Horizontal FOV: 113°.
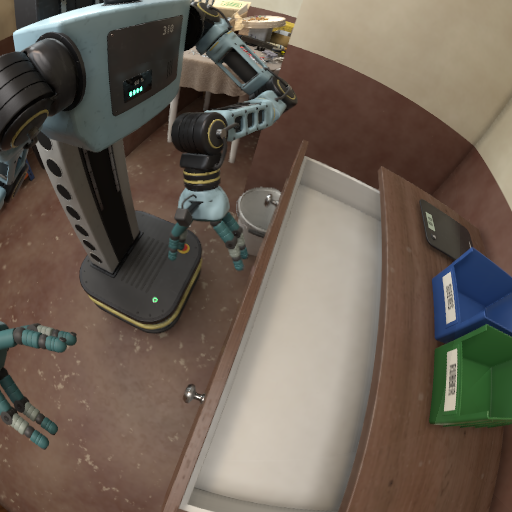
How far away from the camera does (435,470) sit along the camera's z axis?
0.260 meters

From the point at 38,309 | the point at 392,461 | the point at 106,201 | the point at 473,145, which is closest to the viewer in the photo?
the point at 392,461

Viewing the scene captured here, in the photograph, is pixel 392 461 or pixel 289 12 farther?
pixel 289 12

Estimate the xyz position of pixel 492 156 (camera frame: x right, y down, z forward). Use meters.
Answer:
(0.897, -0.378, 0.645)

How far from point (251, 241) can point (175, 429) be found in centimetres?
91.3

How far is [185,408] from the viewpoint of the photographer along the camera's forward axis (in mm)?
908

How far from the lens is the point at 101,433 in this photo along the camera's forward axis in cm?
75.3

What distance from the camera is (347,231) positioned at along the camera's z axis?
27.22 inches

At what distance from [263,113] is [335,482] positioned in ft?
2.426

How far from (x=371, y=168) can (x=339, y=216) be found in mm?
541

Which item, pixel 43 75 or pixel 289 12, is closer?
pixel 43 75

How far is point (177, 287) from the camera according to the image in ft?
3.025

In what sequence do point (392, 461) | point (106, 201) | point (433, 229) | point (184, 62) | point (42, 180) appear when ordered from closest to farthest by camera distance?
point (392, 461) → point (433, 229) → point (106, 201) → point (184, 62) → point (42, 180)

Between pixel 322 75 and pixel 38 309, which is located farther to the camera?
pixel 38 309

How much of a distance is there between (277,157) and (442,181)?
810 millimetres

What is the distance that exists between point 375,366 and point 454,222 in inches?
20.67

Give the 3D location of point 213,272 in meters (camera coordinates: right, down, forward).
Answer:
(-0.208, 0.081, 1.261)

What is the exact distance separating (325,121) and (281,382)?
988 millimetres

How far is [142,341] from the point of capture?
1.008 m

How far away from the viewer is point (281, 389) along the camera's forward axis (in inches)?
17.33

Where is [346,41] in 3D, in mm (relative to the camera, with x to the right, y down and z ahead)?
(324, -769, 670)

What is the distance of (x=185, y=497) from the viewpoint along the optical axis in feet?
0.784

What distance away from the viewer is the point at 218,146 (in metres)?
0.357
